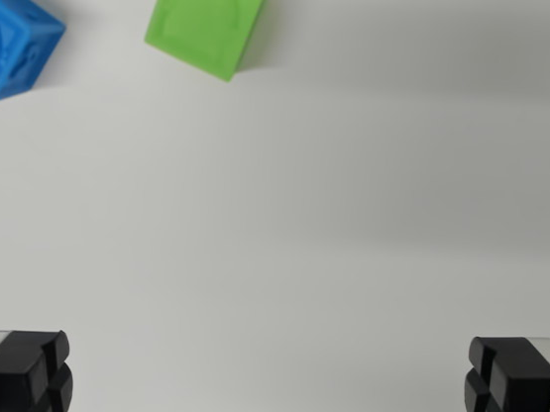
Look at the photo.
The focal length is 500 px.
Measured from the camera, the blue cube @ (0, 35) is 29 cm away.
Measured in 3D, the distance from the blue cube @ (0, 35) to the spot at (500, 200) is 35 cm.
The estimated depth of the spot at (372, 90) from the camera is 35 cm.
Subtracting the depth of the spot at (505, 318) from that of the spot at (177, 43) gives -12 cm.
